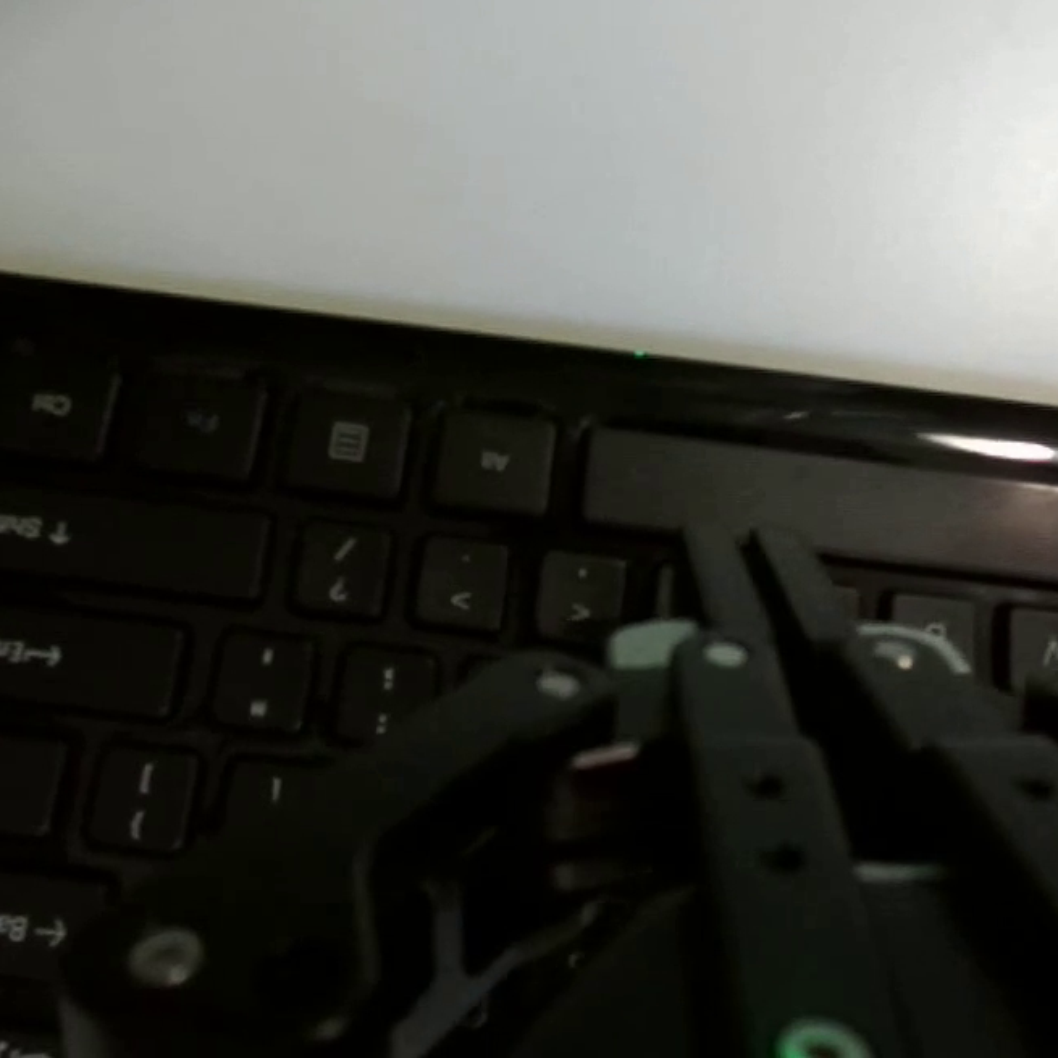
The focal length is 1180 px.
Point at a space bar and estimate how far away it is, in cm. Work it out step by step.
Position in the image: (884, 514)
Edges: (915, 566), (928, 471)
Size in the image = sqrt((928 - 915)^2 + (566 - 471)^2) = 96 px
Physical size ≈ 1.6 cm
Depth = focal length * physical size / size in the image = 1180 * 1.6 / 96 = 19.7 cm
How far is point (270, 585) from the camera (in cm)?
18.8
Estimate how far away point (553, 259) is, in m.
0.218
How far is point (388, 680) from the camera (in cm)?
18.3
